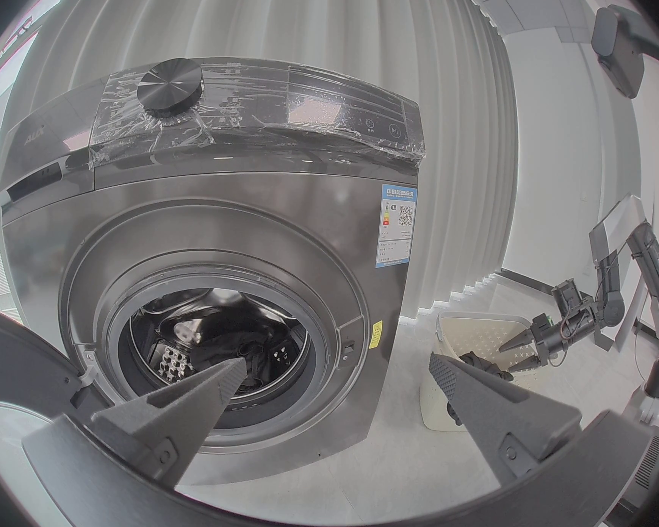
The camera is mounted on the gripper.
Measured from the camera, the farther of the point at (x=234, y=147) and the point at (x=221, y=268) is the point at (x=221, y=268).
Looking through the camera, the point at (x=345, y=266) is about 0.241 metres away.
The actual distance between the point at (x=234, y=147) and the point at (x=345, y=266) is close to 0.175 metres.
